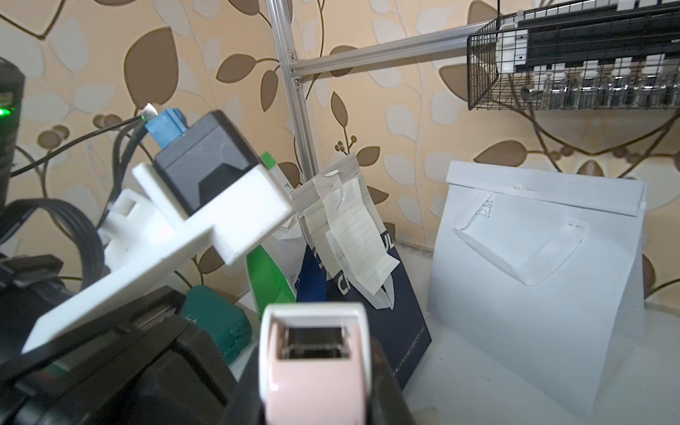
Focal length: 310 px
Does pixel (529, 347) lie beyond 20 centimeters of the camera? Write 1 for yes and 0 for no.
1
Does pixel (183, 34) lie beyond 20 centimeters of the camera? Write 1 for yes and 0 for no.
1
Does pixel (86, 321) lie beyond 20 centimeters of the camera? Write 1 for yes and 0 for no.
0
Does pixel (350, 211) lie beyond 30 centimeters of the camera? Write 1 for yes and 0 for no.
1
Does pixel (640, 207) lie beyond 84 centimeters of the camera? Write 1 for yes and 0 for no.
0
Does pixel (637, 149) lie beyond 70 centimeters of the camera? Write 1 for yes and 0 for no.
0
